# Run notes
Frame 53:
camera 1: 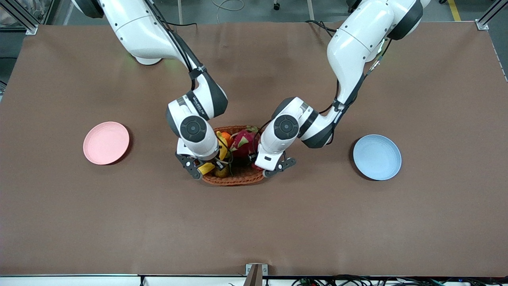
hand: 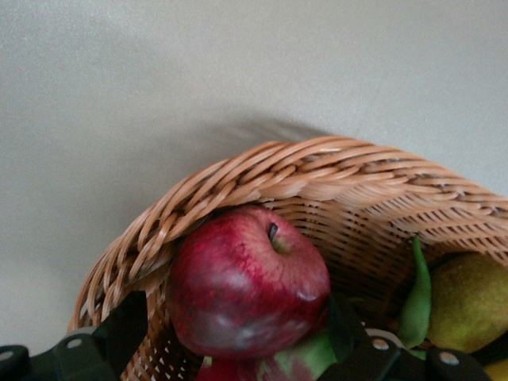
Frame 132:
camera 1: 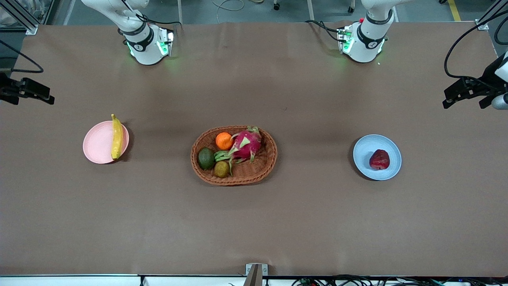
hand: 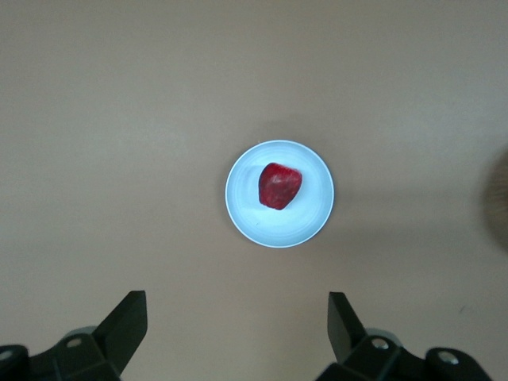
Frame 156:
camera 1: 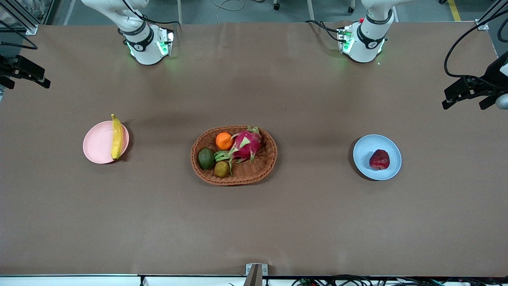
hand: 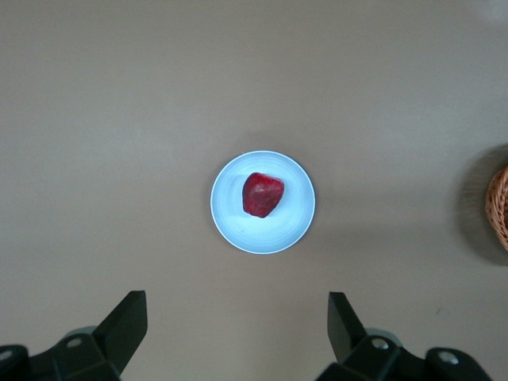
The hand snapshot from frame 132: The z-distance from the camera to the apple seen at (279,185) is 20.4in.
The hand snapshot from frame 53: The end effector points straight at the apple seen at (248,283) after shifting 0.3in to the right and 1.1in up.
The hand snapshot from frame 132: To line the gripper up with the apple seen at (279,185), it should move 1.9in to the right and 1.8in up.
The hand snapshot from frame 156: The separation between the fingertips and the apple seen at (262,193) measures 15.0in.
